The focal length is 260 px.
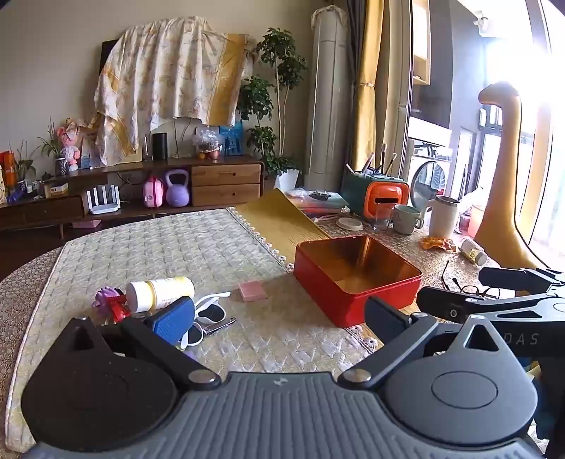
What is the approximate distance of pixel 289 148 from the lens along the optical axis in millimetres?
2026

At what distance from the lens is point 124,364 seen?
0.187 feet

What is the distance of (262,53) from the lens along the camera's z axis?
1.634 m

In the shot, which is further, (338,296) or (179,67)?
(179,67)

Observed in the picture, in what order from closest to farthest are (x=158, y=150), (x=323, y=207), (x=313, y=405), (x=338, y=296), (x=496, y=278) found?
(x=313, y=405) → (x=496, y=278) → (x=338, y=296) → (x=323, y=207) → (x=158, y=150)

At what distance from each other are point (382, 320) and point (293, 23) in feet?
7.605

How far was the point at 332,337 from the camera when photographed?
35.8 cm

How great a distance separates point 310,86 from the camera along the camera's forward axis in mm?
1797

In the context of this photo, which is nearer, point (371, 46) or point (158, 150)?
point (371, 46)

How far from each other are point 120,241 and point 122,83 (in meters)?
1.580

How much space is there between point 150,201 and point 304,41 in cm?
171.3

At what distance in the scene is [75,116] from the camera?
55.91 inches

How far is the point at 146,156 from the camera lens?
1.784 m

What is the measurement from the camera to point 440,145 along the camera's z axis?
1.933m

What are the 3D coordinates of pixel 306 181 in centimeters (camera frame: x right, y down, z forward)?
(21.3, -42.5, 206.1)

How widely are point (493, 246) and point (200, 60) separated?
6.946 ft

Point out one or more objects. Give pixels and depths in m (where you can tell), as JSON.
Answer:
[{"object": "pink square block", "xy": [253, 291], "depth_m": 0.443}, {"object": "red tin box", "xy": [357, 279], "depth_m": 0.524}, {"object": "tall yellow long-necked toy", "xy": [509, 170]}, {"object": "pale quilted cloth", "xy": [198, 247], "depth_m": 0.589}]

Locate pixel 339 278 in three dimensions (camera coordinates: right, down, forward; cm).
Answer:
(12.0, 8.8, 52.0)
